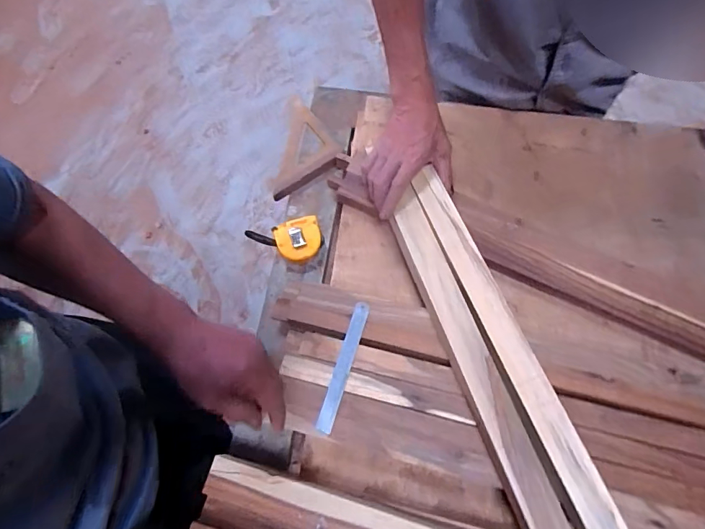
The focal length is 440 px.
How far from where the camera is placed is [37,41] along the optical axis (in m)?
1.801

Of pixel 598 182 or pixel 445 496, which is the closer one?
pixel 445 496

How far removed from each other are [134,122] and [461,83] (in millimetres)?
1377

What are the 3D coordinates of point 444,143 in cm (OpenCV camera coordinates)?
(12.7, -16.8, 61.3)

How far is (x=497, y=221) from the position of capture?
2.105 ft

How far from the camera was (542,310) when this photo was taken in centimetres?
61.8

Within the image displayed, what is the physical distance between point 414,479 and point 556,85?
0.594 metres

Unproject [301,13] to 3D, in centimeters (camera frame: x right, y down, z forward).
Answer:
(-20.6, -101.9, 179.5)

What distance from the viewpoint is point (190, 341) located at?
403 millimetres

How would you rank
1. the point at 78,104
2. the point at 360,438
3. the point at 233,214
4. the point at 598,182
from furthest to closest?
the point at 78,104
the point at 233,214
the point at 598,182
the point at 360,438

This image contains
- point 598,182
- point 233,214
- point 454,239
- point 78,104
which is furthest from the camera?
point 78,104

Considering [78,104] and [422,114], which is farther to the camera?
[78,104]

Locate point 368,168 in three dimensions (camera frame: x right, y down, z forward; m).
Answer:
(0.023, -0.134, 0.615)

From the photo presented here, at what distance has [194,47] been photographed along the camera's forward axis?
67.78 inches

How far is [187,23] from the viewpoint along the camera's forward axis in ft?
5.968

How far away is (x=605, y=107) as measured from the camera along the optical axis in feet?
2.416

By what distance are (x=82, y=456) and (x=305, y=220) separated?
414mm

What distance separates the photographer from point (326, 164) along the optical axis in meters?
0.707

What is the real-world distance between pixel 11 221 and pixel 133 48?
1.676 meters

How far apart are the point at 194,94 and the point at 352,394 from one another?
1480 millimetres

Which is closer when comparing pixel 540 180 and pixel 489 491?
pixel 489 491

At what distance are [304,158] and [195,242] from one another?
33.11 inches

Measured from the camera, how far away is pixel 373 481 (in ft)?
1.838
